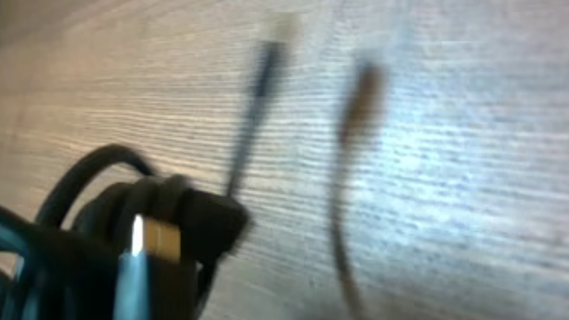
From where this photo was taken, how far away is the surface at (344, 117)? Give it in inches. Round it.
9 inches or so.

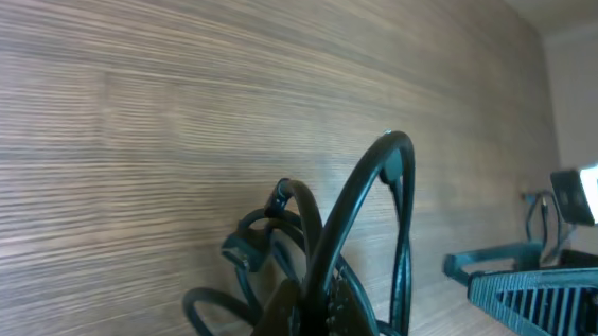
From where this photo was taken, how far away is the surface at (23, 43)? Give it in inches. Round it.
7 inches or so.

